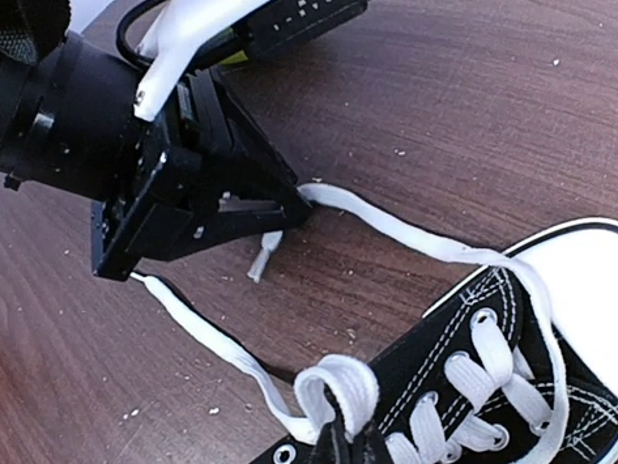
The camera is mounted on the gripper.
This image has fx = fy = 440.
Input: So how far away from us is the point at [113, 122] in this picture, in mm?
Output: 143 millimeters.
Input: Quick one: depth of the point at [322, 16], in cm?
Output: 14.2 centimeters.
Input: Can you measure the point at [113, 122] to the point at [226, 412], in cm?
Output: 13.6 centimeters.
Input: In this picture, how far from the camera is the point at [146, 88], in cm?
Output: 14.2 centimeters.
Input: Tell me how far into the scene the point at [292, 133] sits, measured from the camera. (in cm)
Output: 26.5 centimeters.
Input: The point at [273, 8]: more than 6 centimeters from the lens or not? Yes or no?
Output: Yes.
